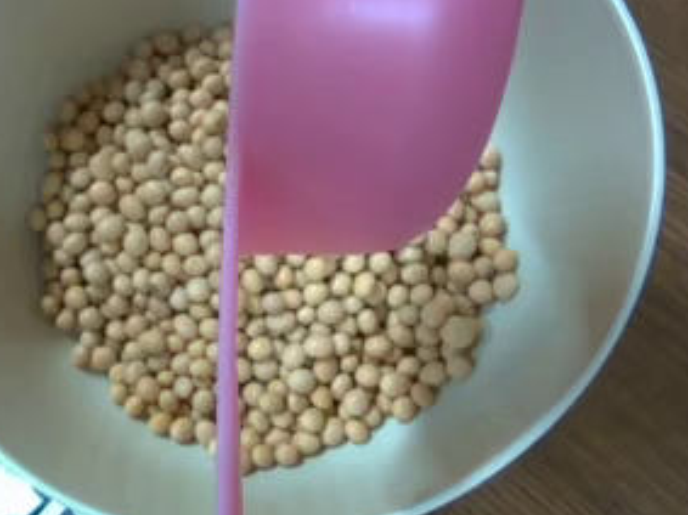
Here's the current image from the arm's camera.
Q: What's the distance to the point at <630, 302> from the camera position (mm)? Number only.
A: 154
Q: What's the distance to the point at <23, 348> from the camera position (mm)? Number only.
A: 192
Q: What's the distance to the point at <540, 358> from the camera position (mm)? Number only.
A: 178
